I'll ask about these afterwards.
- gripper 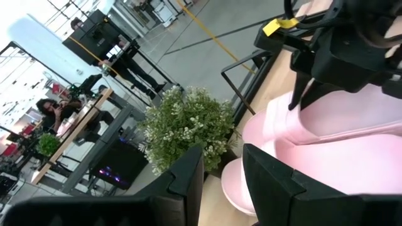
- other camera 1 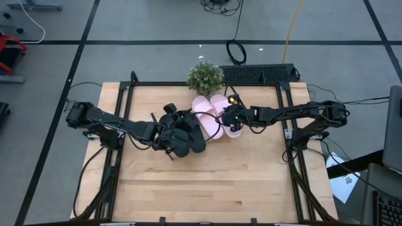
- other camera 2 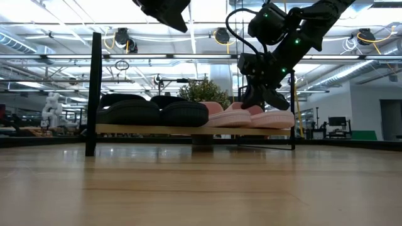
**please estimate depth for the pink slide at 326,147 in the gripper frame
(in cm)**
Approximately 27.1cm.

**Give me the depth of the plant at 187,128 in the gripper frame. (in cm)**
Approximately 33.8cm.

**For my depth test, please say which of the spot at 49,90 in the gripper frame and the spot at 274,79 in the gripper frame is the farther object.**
The spot at 49,90 in the gripper frame.

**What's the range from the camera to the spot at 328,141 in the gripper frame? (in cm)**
Approximately 28.0cm.

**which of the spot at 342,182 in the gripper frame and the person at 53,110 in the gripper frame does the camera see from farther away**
The person at 53,110 in the gripper frame.

